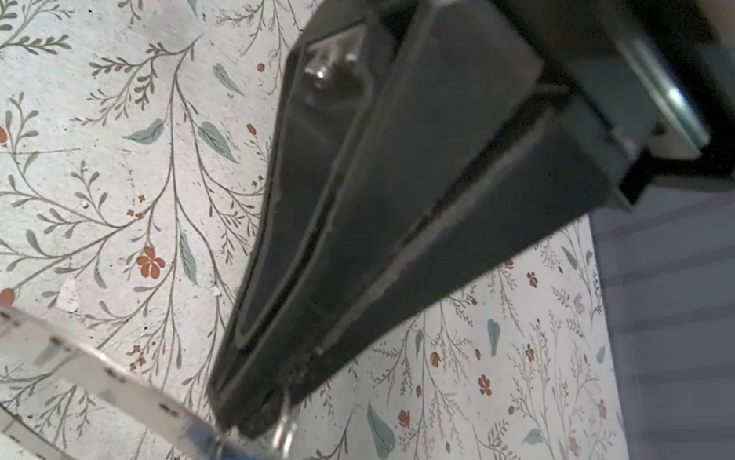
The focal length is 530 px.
**Question:** Checking: how far is the spot at pixel column 307, row 162 from the spot at pixel column 685, row 413?
[A] 1630 mm
[B] 1000 mm
[C] 614 mm
[D] 2657 mm
**Answer:** [C]

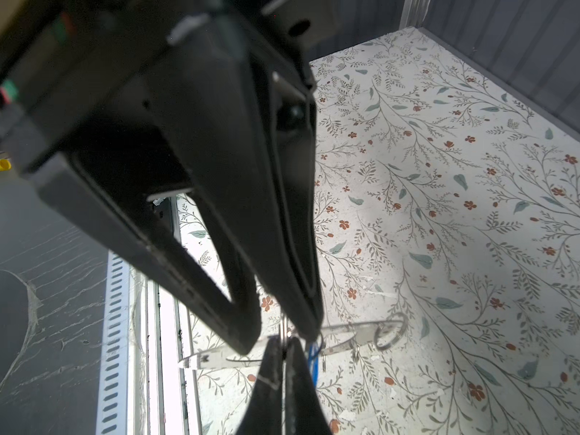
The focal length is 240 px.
**Question:** Checking: how far is the spot at pixel column 40, row 402 from the spot at pixel column 553, row 95?
[A] 479 mm
[B] 974 mm
**Answer:** [B]

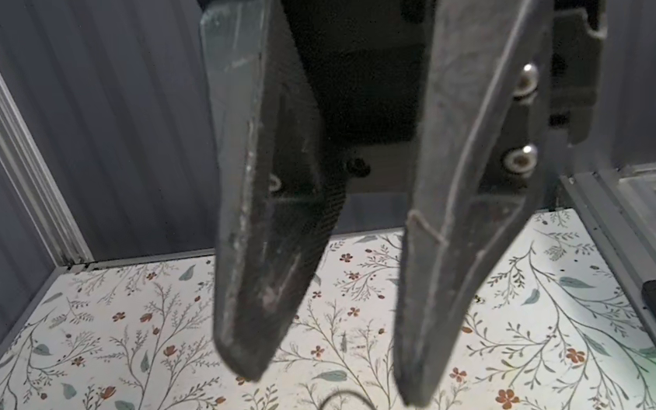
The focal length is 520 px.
**Question:** Checking: how far is the spot at pixel column 502, row 375 from the spot at pixel column 334, row 352?
[A] 492 mm
[B] 91 mm
[C] 160 mm
[D] 280 mm
**Answer:** [C]

